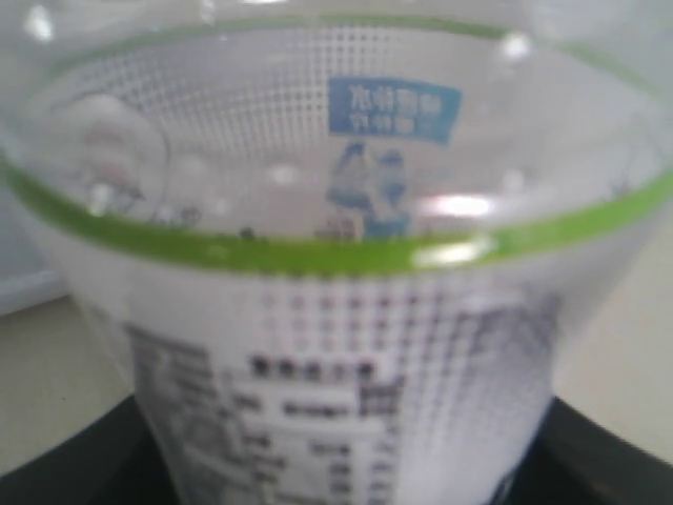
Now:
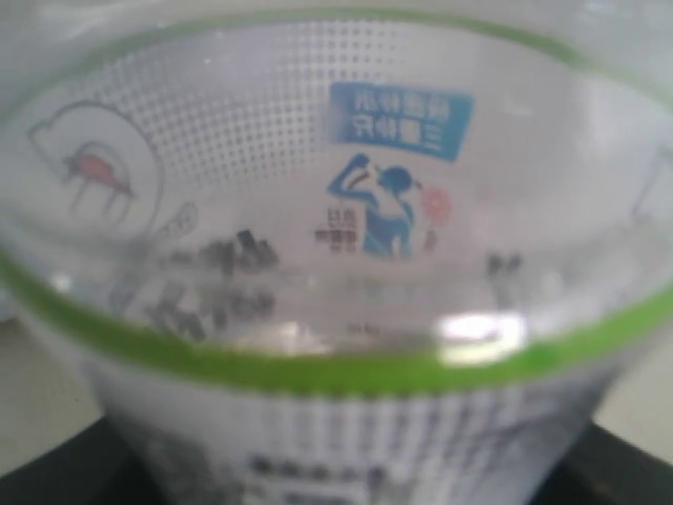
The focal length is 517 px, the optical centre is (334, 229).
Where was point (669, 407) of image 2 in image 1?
[657, 402]
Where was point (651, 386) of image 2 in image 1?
[640, 381]
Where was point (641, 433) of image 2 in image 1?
[630, 427]
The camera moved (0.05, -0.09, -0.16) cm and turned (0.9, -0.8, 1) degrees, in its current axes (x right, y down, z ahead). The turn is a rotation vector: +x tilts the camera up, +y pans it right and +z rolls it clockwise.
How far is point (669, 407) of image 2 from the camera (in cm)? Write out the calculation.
Same point in image 1: (657, 402)
Lens distortion: small
Without the rotation = (657, 402) rotated by (-0.9, 0.8, -1) degrees = (672, 407)
Disparity in x = 672 − 669 = 3 px, too small to triangulate
Depth by eye ≈ 21.5 cm
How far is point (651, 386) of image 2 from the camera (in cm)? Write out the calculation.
Same point in image 1: (640, 381)
Lens distortion: small
Without the rotation = (640, 381) rotated by (-0.9, 0.8, -1) degrees = (654, 386)
Disparity in x = 654 − 651 = 3 px, too small to triangulate
Depth by eye ≈ 22.1 cm
